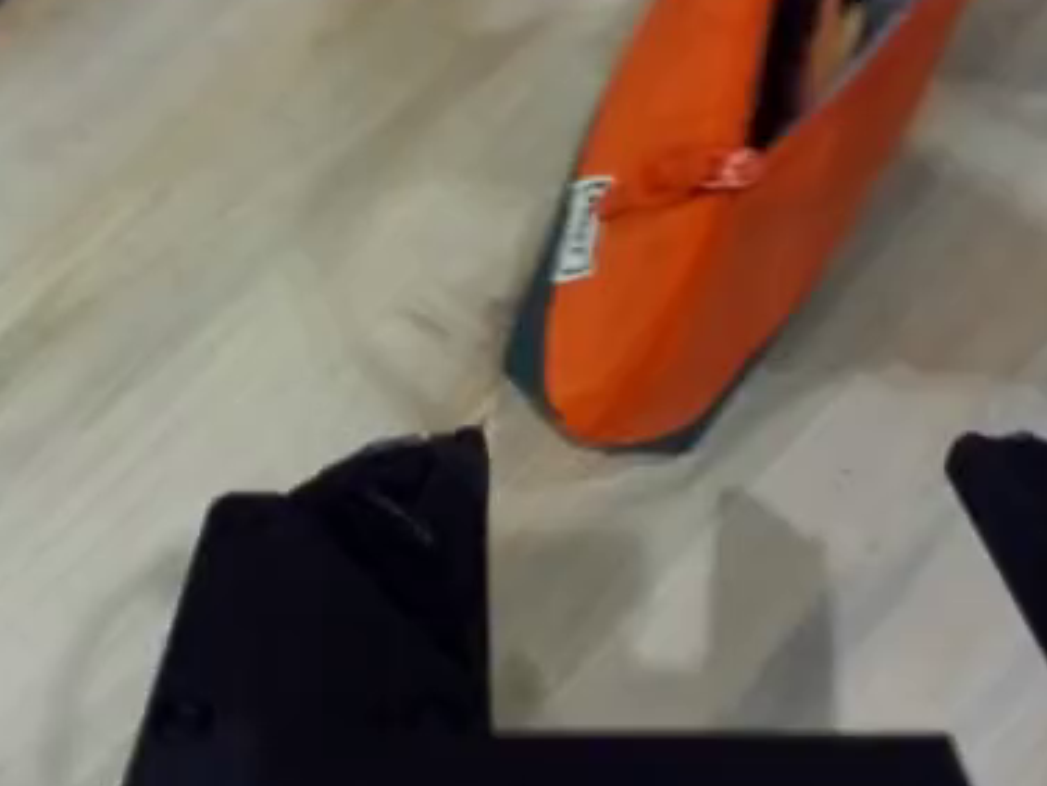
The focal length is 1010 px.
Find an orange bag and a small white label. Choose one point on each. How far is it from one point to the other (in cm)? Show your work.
Orange bag: pixel (695, 143), depth ≈ 30.2 cm
Small white label: pixel (576, 256), depth ≈ 34.4 cm
Difference in the image plane ≈ 4.3 cm
Depth difference = 34.4 - 30.2 = 4.2 cm
Distance = sqrt(difference in the image plane^2 + depth difference^2) = sqrt(4.3^2 + 4.2^2) = 6.0 cm
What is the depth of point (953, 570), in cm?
37.2
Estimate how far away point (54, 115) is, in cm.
38.5
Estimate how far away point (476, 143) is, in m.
0.396
